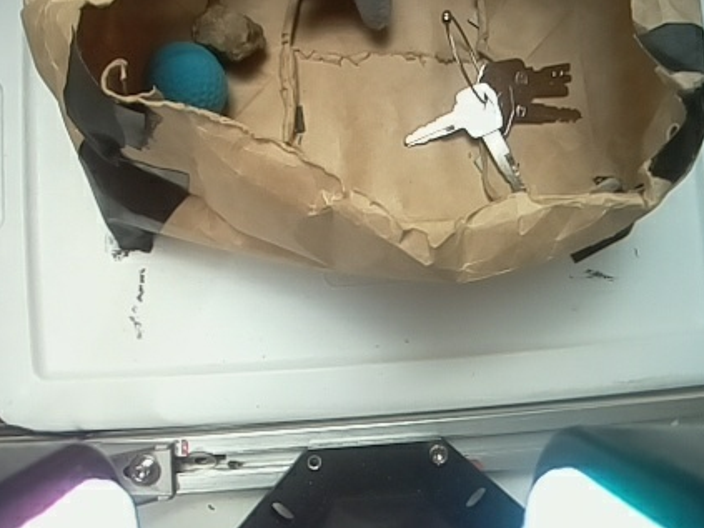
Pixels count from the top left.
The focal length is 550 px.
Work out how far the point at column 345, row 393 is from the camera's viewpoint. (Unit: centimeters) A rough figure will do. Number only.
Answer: 28
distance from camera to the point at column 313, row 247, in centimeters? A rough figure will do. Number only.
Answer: 18
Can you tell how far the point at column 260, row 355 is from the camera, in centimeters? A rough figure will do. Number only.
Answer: 28
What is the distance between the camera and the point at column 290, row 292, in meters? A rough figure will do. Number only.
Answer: 0.28
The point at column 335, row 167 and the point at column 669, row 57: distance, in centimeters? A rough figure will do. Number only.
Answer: 16
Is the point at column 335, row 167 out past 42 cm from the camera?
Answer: no
